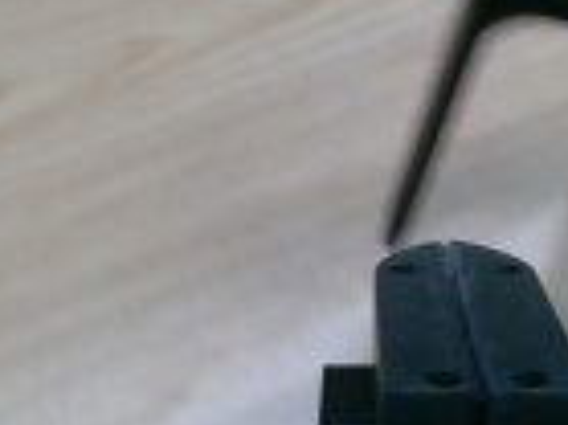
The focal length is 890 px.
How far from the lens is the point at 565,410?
0.08 metres

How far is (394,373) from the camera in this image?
8.4cm

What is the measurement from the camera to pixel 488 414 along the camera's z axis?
3.11 inches

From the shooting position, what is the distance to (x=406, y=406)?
0.264 ft
